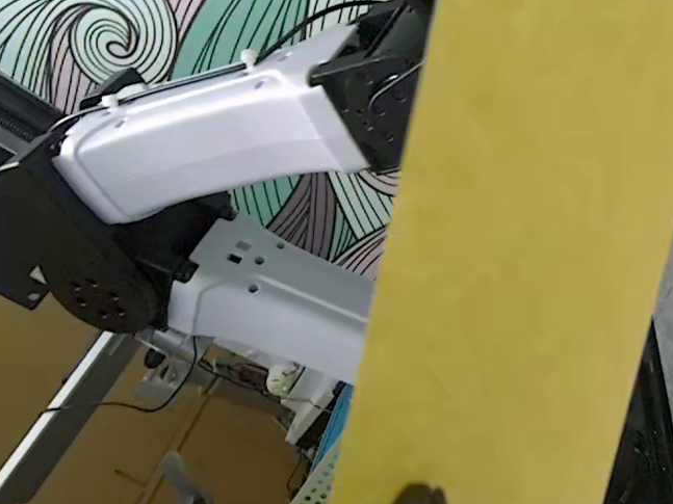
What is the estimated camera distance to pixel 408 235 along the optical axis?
0.108 metres

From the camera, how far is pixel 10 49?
862mm

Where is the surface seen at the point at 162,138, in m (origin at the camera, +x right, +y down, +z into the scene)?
(-0.082, -0.057, 0.401)

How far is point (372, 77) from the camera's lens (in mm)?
312

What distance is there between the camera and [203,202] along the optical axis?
19.49 inches

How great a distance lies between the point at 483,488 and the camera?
0.120 m

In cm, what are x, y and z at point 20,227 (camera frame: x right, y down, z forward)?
(-16.4, -1.9, 47.6)

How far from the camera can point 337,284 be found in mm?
495

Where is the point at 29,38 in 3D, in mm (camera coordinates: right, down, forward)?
(-301, -215, 850)

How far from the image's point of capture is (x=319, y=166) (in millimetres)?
363

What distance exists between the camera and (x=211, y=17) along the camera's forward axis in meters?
0.780

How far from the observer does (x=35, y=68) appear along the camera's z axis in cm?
86.7
